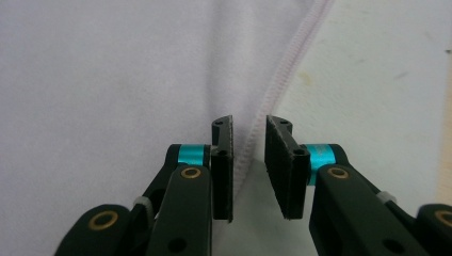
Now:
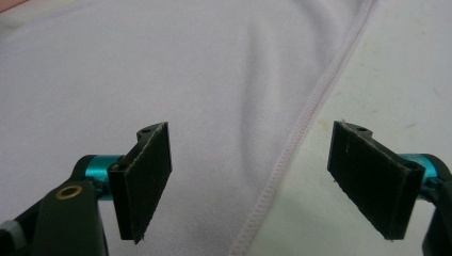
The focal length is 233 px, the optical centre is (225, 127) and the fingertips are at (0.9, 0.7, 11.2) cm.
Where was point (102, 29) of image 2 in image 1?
out of view
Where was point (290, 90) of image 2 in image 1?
[266, 38]
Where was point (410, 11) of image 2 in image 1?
out of view
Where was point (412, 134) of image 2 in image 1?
[401, 85]
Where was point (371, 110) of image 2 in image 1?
[358, 59]
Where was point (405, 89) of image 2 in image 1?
[396, 34]
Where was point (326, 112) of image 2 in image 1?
[308, 63]
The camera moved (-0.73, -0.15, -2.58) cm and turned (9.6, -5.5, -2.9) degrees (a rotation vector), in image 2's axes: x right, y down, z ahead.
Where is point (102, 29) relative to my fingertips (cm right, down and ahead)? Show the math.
Match in image 1: out of view, so can't triangulate
Depth ~ 27.8 cm
Right of the camera ~ -14.8 cm
Down from the camera ~ -11.9 cm
Offset = (right, down, depth) - fingertips = (-14.8, -11.9, 27.8) - (0.9, 0.7, 11.2) = (-15.7, -12.6, 16.6) cm
Between the fingers? no
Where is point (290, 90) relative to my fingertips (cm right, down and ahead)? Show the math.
Match in image 1: (266, 38)
Lens distortion: small
Corrected for the turn = (266, 38) rotated by (-9.6, 5.5, 2.9) degrees = (290, 82)
Disparity in y = 82 - 90 = -8 px, too small to triangulate
Depth ~ 18.1 cm
Right of the camera = (x - centre x) * depth / focal length = (290 - 225) * 18.1 / 233 = 5.0 cm
Down from the camera = (y - centre y) * depth / focal length = (90 - 127) * 18.1 / 233 = -2.9 cm
Offset = (right, down, depth) - fingertips = (5.0, -2.9, 18.1) - (0.9, 0.7, 11.2) = (4.1, -3.6, 6.9) cm
Between the fingers? no
